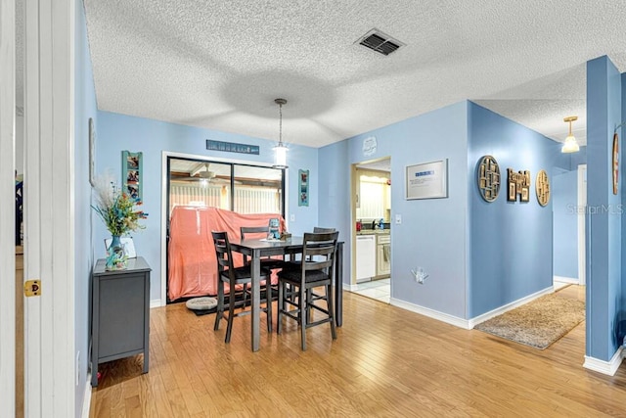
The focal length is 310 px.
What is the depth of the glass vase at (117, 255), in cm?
231.4
